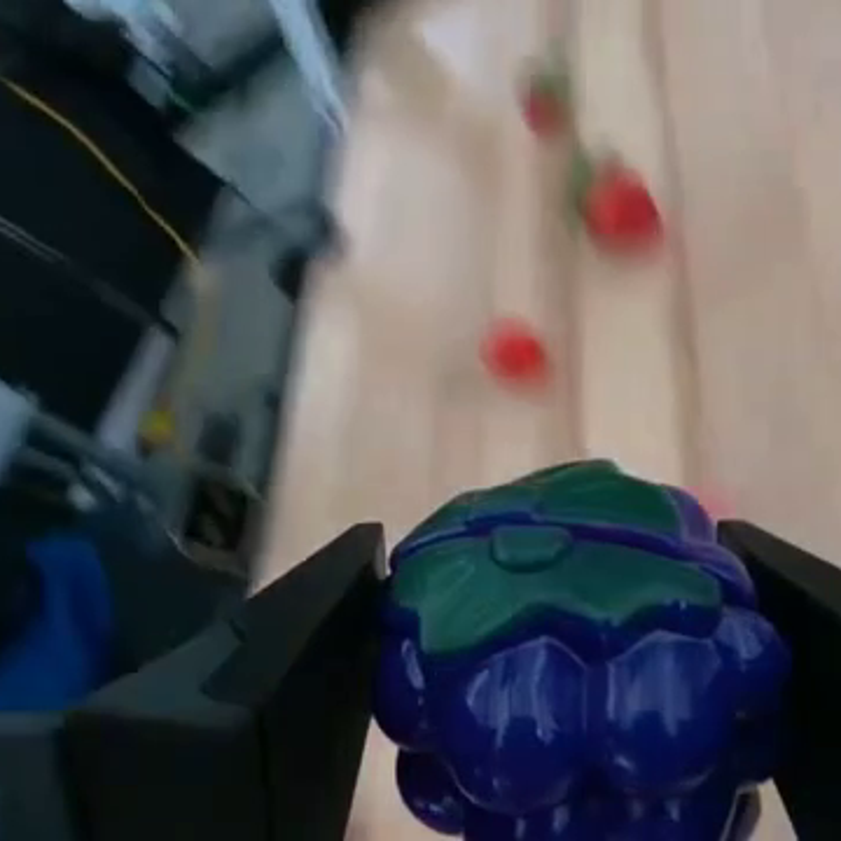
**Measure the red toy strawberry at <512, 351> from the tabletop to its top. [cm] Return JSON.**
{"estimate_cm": 2.1}

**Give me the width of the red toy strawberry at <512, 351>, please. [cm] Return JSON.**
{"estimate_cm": 2.5}

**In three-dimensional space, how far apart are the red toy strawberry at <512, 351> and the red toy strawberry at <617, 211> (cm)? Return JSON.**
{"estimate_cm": 7.2}

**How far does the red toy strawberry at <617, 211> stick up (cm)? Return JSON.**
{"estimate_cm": 2.9}

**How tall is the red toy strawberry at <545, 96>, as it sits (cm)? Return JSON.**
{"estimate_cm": 1.9}

